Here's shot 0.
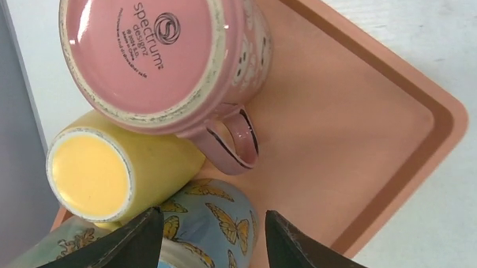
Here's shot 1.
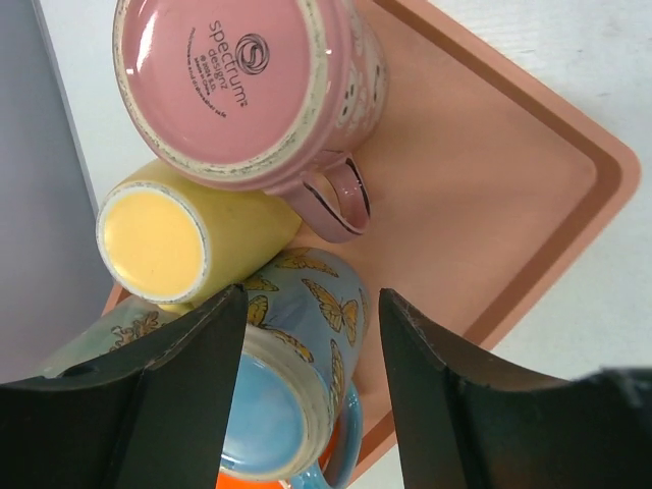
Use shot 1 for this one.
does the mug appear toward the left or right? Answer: Left
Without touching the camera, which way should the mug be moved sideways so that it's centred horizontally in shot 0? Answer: Right
